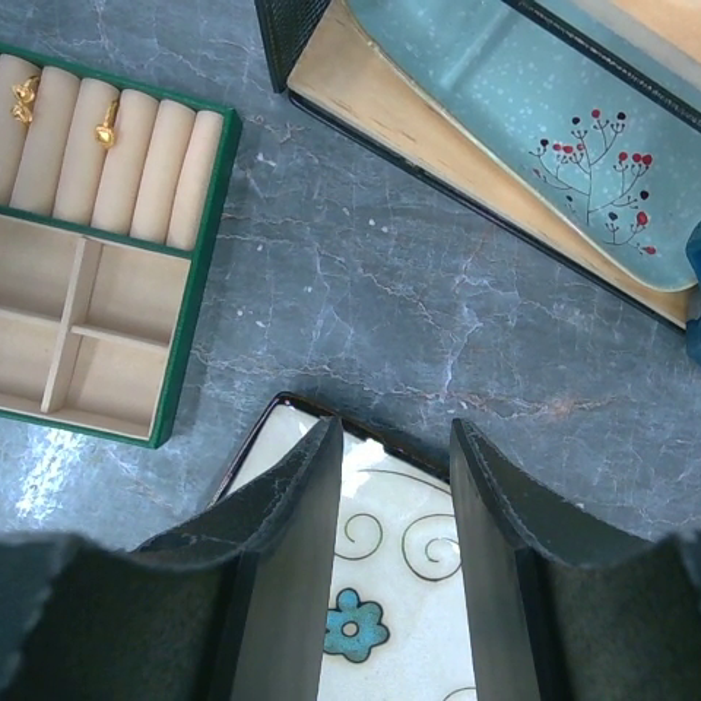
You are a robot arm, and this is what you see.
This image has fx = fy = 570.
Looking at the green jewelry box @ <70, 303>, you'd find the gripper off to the right in this shot.
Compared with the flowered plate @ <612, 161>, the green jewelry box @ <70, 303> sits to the left in the photo.
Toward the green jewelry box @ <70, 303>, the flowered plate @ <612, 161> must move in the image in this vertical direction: down.
